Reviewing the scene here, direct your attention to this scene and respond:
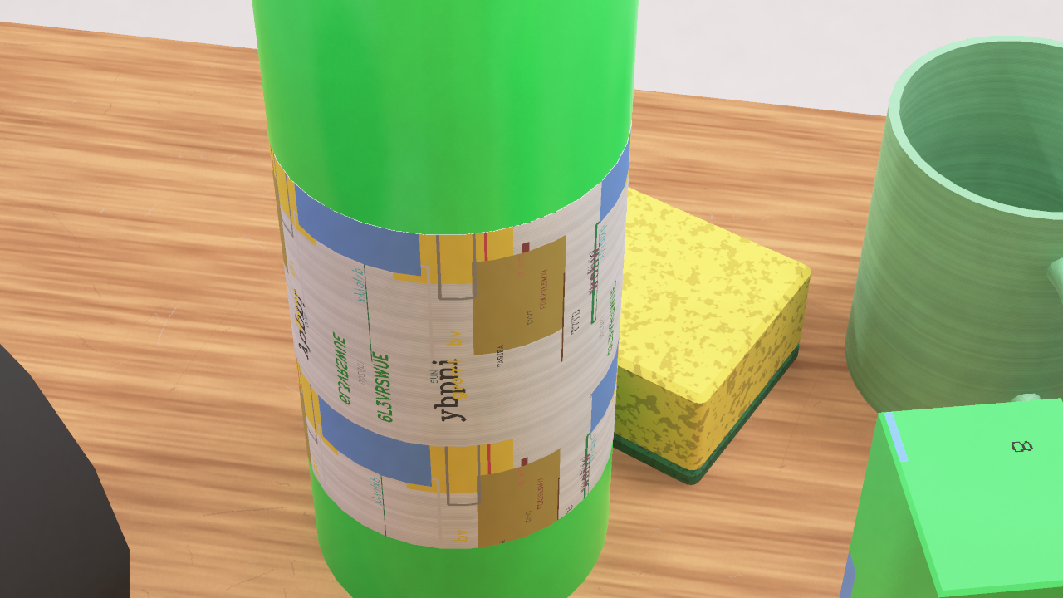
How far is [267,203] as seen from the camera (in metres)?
0.649

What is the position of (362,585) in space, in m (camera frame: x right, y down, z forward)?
(-0.048, 0.082, 0.519)

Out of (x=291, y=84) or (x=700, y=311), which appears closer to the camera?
(x=291, y=84)

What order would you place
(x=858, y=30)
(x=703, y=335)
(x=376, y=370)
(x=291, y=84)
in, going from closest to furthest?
1. (x=291, y=84)
2. (x=376, y=370)
3. (x=703, y=335)
4. (x=858, y=30)

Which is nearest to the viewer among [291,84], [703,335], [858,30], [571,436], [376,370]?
[291,84]

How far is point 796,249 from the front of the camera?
0.633m

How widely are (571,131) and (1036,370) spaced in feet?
0.671

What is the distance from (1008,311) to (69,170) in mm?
338

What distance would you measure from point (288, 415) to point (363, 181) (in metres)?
0.189

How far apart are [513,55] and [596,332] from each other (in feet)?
0.337

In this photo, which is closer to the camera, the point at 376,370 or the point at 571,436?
the point at 376,370

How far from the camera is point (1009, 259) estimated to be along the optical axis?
0.509 m

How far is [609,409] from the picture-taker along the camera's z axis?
19.53 inches

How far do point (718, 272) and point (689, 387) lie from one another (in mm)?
50

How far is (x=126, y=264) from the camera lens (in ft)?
2.053

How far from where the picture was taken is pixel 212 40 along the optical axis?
2229 millimetres

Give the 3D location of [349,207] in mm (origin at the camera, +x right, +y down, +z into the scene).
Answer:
(-41, -21, 411)

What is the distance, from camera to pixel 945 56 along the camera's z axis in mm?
550

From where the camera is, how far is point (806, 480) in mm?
560

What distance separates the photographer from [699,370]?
21.15 inches

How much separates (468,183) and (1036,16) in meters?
2.010

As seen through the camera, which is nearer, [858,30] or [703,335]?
[703,335]

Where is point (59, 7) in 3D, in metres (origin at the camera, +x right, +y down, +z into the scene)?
(-0.589, -0.363, 2.274)
